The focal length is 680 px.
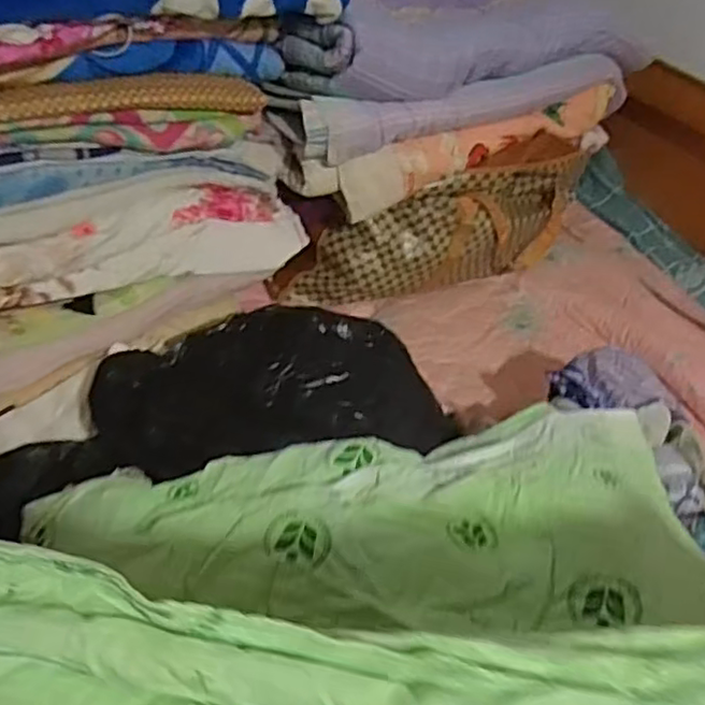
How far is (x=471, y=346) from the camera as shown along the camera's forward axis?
145.5 centimetres

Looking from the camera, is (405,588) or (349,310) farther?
(349,310)

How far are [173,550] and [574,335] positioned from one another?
1058mm

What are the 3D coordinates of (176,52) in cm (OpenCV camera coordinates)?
(-24.8, -41.1, 98.0)

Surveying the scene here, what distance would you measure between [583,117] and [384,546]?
43.68 inches

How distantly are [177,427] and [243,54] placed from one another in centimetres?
56.7

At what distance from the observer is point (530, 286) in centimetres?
164.4

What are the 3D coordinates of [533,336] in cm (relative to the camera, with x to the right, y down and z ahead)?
(38.7, -2.4, 150.4)

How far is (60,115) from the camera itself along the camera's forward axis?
2.886 feet

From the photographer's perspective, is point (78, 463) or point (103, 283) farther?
point (103, 283)

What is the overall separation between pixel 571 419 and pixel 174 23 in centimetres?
74.2

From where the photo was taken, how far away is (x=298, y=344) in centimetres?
98.6

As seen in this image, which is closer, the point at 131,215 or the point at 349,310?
the point at 131,215

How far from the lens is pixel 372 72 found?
1.076 metres

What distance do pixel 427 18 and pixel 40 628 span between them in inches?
51.13

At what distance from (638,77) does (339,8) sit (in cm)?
106.5

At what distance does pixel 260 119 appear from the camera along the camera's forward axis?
3.711 ft

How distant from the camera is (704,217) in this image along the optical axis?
181.0 centimetres

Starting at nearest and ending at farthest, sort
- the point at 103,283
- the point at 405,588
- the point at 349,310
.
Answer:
the point at 405,588
the point at 103,283
the point at 349,310

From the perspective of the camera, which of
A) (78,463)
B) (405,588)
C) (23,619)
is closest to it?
(23,619)

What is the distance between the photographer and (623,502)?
2.648 ft

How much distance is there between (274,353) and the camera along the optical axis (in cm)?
97.4

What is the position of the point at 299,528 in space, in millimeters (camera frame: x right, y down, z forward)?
(-61, 198, 734)
